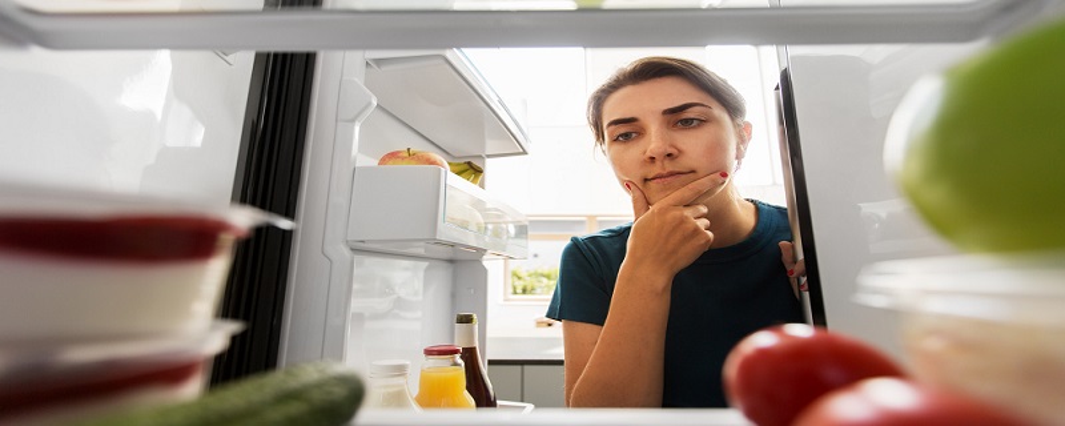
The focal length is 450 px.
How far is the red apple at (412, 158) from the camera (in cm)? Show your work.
Edges: (377, 160), (448, 164)
Actual size ≈ 13.8 cm
Apparent size = √((448 - 377)² + (164 - 160)²) = 71 px
Distance from the camera = focal length · actual size / apparent size = 450 · 13.8 / 71 = 87.5 cm
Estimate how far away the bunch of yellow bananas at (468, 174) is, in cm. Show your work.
Edges: (448, 162), (482, 180)
Actual size ≈ 10.4 cm
Apparent size = √((482 - 448)² + (180 - 162)²) = 38 px
Distance from the camera = focal length · actual size / apparent size = 450 · 10.4 / 38 = 123.2 cm
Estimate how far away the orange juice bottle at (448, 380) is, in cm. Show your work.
Edges: (444, 344), (444, 408)
Actual size ≈ 9.7 cm
Apparent size = 408 - 344 = 64 px
Distance from the camera = focal length · actual size / apparent size = 450 · 9.7 / 64 = 68.2 cm
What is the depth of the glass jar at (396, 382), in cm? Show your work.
Edges: (366, 407), (419, 407)
Actual size ≈ 7.0 cm
Apparent size = 419 - 366 = 53 px
Distance from the camera = focal length · actual size / apparent size = 450 · 7.0 / 53 = 59.4 cm
